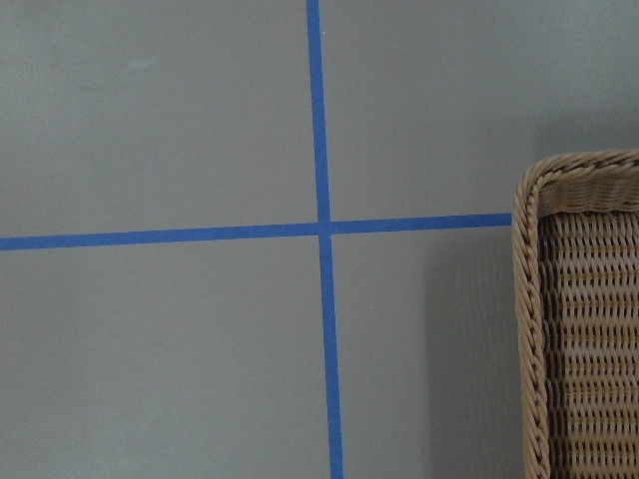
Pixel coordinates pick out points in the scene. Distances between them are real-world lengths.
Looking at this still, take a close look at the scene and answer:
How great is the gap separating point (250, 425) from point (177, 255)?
0.489 ft

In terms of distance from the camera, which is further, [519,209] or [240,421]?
[240,421]

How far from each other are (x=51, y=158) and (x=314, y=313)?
25.6cm

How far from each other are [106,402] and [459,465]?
0.286 meters

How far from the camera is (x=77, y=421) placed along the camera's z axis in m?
0.376

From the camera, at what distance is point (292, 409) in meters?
0.370

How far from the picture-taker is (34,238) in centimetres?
38.5

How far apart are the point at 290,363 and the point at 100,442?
167 mm

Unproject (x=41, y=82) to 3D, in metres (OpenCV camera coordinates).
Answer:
(-0.236, -0.135, 0.392)

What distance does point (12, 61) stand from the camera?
393mm

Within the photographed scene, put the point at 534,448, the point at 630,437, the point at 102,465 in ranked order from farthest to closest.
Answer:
the point at 102,465
the point at 630,437
the point at 534,448

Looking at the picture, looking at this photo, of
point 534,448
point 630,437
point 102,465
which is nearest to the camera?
point 534,448

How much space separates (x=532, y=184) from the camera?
0.306m

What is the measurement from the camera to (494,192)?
372 mm

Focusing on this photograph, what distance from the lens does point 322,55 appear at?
384 millimetres

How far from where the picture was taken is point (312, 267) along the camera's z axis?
1.232ft

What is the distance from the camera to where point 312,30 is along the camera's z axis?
1.265 feet

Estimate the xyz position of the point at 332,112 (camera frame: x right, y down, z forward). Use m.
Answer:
(0.011, -0.106, 0.382)

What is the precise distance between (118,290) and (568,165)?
0.350 m

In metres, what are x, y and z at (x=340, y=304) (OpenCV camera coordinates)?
(0.017, 0.051, 0.373)

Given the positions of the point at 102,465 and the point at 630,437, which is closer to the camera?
the point at 630,437

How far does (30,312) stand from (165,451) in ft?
0.523
